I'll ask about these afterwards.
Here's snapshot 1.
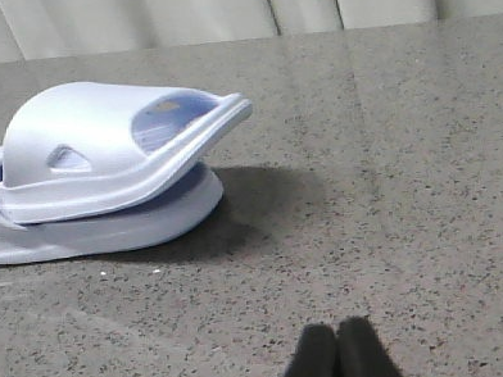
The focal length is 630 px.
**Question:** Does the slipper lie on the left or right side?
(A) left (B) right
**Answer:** A

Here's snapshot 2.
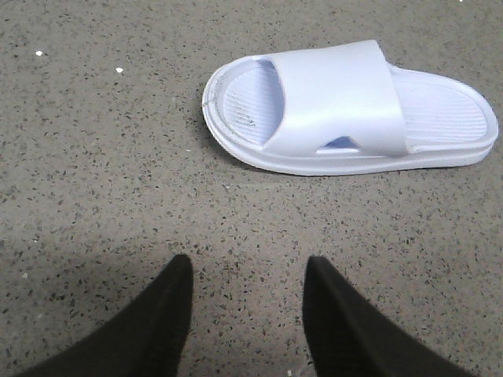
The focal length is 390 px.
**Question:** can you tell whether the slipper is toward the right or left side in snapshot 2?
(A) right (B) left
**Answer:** A

